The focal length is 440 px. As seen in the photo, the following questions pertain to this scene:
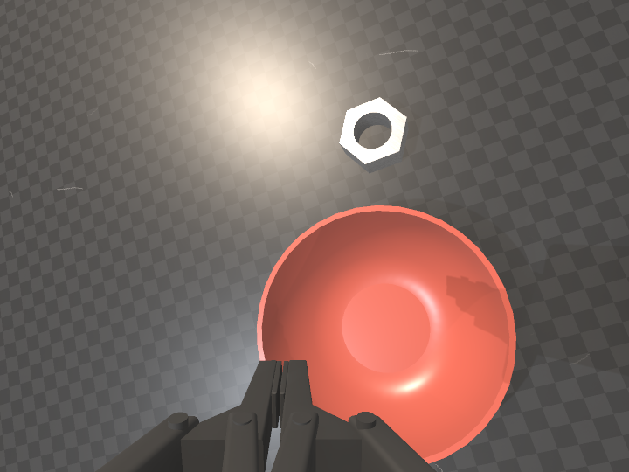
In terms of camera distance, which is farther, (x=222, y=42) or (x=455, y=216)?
(x=222, y=42)

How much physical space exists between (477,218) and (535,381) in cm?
9.9

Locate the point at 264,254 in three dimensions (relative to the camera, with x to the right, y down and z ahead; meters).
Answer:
(-0.035, 0.013, 0.303)

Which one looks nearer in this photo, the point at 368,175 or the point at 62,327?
the point at 368,175

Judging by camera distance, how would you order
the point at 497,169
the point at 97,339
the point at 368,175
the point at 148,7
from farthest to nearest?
the point at 148,7
the point at 97,339
the point at 368,175
the point at 497,169

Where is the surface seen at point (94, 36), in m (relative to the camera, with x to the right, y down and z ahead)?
(-0.188, -0.171, 0.375)

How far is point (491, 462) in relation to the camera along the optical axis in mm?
248

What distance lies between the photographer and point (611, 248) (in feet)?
0.81

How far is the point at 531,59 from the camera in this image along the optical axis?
0.906ft

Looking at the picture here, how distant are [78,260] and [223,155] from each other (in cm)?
14.3

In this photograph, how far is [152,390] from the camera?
0.31 meters

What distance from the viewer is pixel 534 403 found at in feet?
0.81

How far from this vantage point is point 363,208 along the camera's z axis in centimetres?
24.3

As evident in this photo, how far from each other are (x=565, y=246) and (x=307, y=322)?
15.9 centimetres

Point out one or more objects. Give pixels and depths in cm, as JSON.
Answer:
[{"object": "bowl", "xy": [393, 324], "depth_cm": 26.9}, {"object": "nut", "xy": [369, 119], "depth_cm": 28.7}]

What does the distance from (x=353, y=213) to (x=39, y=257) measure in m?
0.27

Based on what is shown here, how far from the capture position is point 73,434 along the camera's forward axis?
0.32 meters

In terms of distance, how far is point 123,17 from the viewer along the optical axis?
0.37 metres
